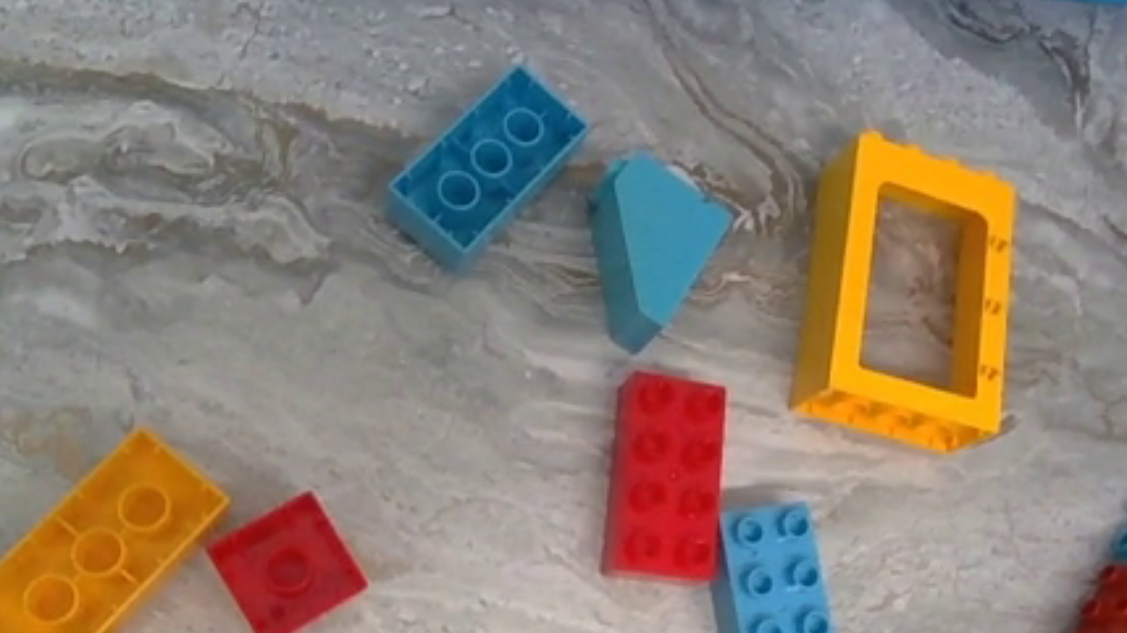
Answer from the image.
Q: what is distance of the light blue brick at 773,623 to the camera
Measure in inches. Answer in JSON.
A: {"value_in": 12.5}
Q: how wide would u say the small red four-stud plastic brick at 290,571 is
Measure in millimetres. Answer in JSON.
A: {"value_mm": 31}
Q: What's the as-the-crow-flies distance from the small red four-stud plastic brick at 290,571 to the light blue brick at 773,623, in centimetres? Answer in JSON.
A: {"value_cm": 14.3}
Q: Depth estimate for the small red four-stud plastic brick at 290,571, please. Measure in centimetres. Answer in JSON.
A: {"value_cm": 28.1}
